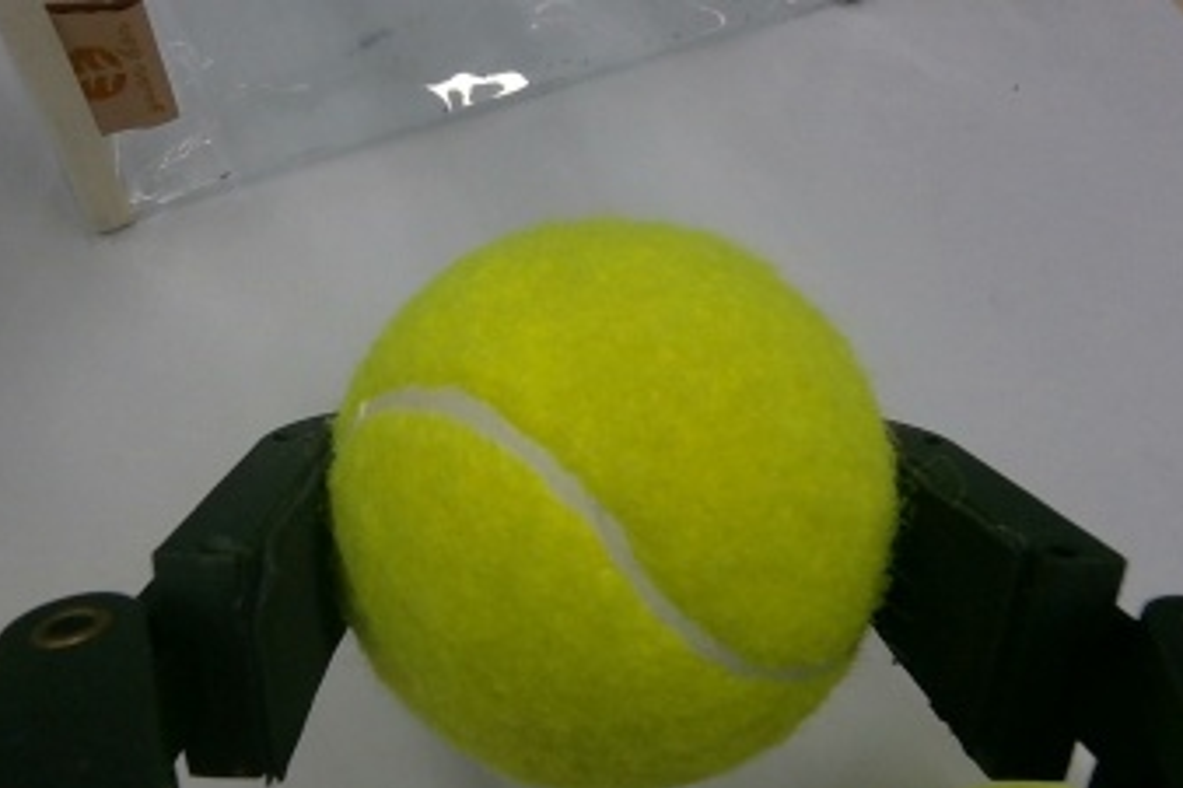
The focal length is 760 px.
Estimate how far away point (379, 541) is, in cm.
7.3
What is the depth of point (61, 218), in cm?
19.4
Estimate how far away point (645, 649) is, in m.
0.065
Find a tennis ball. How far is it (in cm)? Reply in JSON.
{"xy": [614, 471], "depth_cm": 6.5}
